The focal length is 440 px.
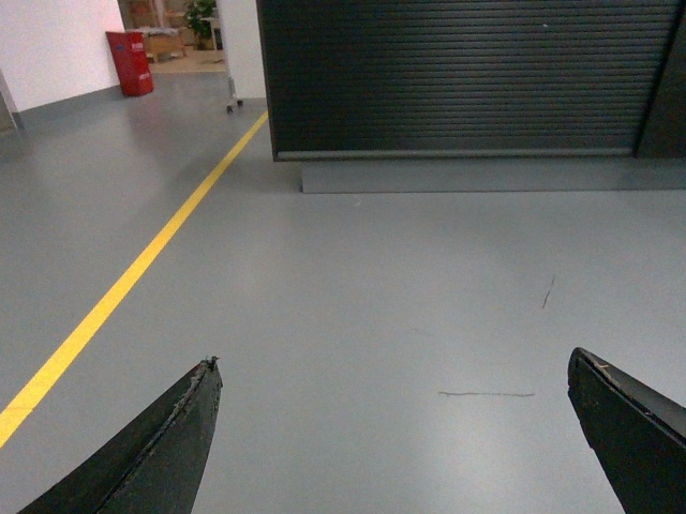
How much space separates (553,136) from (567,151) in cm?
8.3

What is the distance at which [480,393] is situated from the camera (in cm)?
82.6

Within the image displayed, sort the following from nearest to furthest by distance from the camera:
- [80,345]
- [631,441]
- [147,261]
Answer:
[631,441]
[80,345]
[147,261]

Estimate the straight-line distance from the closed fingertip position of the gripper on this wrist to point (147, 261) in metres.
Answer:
1.318

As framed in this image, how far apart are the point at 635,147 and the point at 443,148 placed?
0.708 meters

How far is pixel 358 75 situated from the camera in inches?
57.23

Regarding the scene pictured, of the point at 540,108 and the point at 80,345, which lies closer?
the point at 80,345

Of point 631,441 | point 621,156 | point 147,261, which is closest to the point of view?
point 631,441

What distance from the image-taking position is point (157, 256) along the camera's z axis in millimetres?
1289

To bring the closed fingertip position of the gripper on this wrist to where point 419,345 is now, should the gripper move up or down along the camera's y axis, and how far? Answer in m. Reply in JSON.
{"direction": "down", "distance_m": 0.152}

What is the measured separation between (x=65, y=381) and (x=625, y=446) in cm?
103.7

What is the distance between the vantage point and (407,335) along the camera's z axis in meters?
0.971

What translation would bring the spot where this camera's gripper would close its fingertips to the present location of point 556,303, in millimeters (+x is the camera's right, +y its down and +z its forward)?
(500, 72, 964)

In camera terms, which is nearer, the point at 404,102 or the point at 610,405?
the point at 610,405

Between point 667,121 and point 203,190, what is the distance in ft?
5.772

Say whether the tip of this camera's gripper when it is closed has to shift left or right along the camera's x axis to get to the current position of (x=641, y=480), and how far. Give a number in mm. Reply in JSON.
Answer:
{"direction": "right", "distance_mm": 44}

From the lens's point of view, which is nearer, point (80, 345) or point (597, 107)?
point (80, 345)

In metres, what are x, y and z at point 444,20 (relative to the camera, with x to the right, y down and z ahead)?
(0.296, -0.790, 1.372)

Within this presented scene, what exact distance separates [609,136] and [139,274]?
1.643 m

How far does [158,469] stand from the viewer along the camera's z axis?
7.4 centimetres

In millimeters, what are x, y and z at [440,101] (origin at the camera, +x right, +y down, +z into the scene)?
(305, -575, 1491)

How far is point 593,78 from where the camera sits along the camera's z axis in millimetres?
1453

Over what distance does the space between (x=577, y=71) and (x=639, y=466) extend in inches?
66.47

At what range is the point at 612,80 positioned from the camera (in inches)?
57.33

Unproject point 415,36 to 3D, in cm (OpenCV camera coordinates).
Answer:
(20.6, -75.0, 139.5)

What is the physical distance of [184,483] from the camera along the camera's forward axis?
0.083 m

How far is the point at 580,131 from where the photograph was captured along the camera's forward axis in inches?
60.53
